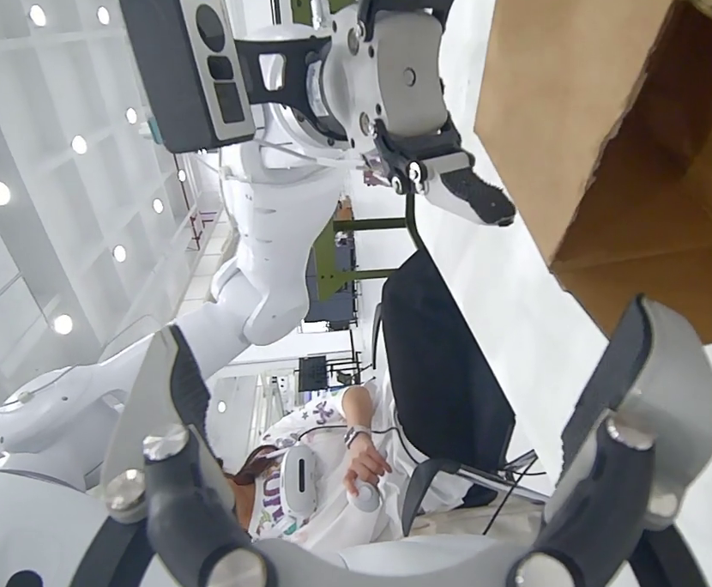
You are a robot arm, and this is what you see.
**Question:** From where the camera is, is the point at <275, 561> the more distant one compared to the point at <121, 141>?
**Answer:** no

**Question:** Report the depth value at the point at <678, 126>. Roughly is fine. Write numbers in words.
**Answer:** fourteen centimetres

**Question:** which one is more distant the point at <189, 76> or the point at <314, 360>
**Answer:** the point at <314, 360>

